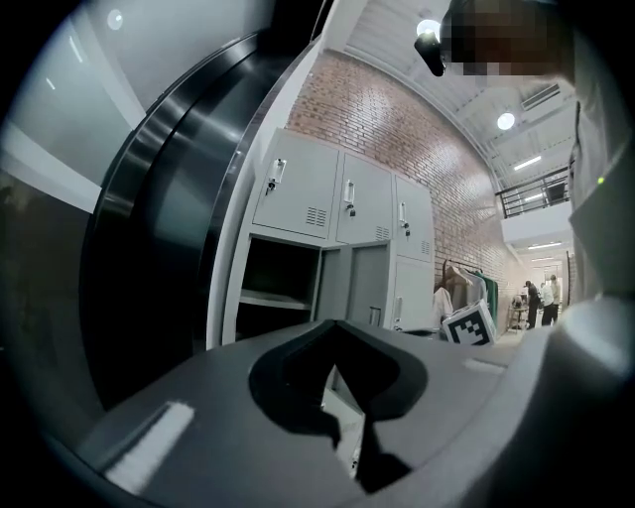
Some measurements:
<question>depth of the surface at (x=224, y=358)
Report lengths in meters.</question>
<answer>0.054</answer>
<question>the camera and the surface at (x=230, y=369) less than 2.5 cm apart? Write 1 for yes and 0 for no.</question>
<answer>0</answer>
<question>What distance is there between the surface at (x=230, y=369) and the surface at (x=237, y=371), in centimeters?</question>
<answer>0.4</answer>
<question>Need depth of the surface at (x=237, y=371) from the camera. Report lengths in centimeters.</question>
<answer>4.6</answer>
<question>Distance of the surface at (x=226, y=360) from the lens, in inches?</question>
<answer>2.1</answer>
